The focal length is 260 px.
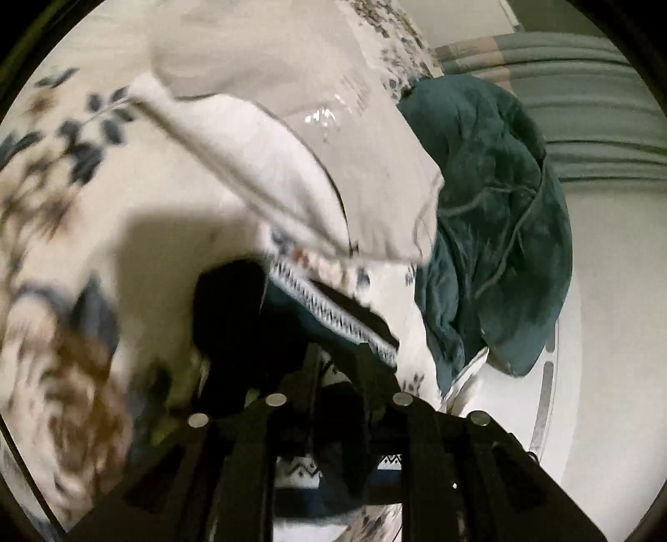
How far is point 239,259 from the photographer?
7.48 inches

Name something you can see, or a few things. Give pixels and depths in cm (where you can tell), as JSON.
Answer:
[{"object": "dark green fleece", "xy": [499, 233], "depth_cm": 53.5}, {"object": "floral bedspread", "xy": [61, 209]}]

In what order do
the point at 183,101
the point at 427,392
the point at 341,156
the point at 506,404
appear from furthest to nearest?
the point at 506,404, the point at 427,392, the point at 341,156, the point at 183,101

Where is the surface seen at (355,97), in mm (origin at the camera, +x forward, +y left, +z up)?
(152, -15, 136)

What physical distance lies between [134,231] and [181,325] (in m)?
0.073

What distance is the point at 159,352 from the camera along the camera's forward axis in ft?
0.459

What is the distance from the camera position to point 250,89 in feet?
0.382

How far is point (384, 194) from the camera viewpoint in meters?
0.199

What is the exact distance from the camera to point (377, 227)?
210 millimetres

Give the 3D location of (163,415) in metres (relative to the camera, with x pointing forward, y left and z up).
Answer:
(0.135, 0.123, -0.095)

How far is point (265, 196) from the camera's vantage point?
0.178m

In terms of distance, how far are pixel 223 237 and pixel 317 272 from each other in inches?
4.09

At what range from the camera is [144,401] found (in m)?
0.125

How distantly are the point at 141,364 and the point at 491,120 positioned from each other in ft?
2.451

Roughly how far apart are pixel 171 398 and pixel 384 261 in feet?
0.695

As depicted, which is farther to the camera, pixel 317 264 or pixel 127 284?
pixel 317 264

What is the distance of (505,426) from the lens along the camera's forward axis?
0.570 meters

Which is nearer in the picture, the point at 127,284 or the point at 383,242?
the point at 127,284
